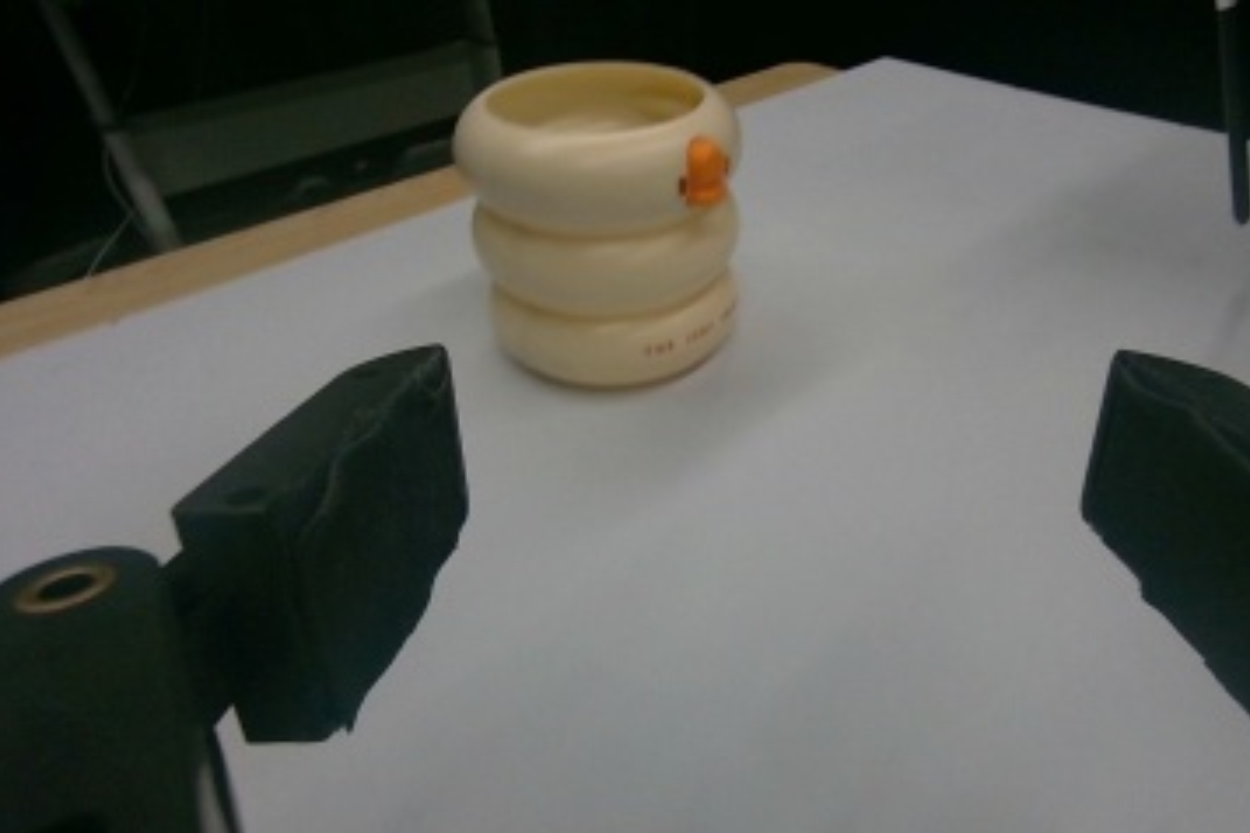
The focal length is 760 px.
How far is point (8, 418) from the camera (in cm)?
28.4
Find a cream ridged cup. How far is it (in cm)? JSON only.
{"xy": [600, 141], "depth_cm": 24.3}
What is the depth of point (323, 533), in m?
0.07
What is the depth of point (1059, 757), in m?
0.19
